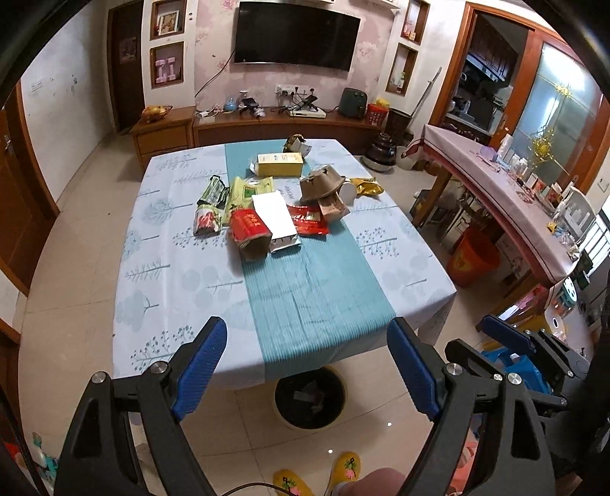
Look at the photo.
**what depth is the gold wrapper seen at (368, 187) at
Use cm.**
It's 56 cm away.

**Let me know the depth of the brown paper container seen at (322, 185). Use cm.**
I'd say 45 cm.

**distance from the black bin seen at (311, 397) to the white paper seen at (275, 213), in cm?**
It comes to 70 cm.

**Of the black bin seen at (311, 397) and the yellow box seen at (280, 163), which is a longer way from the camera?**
The black bin, it's more distant.

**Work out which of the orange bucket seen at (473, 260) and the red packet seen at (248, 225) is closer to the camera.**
Should be the red packet.

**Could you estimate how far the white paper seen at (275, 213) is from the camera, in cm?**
Estimated at 43 cm.

